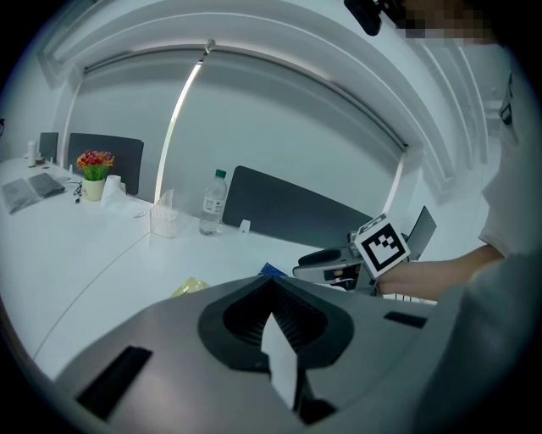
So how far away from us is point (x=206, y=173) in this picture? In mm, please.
685
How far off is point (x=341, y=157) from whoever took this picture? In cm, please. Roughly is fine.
75
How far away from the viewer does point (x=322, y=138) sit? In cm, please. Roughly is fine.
70
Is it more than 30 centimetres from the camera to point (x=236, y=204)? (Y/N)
Y
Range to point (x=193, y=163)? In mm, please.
656
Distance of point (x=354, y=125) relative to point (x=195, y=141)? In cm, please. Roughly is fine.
104
